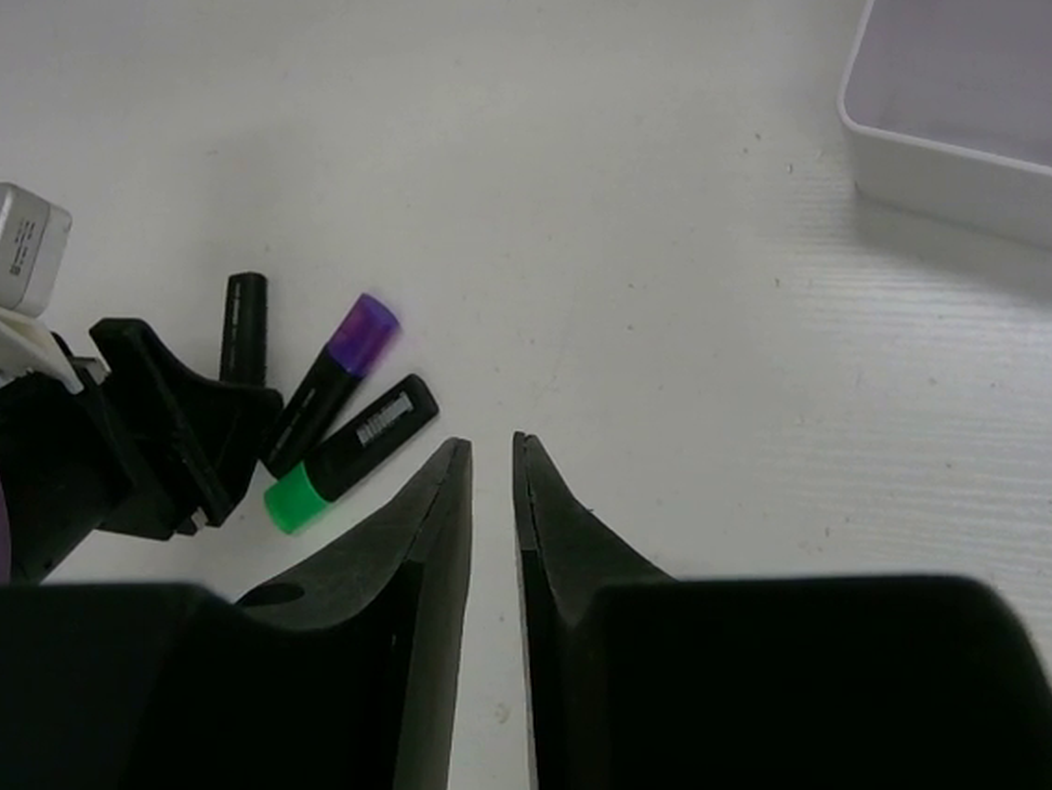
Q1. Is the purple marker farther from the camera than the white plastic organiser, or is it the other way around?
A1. The purple marker.

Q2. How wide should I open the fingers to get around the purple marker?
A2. 2.4 cm.

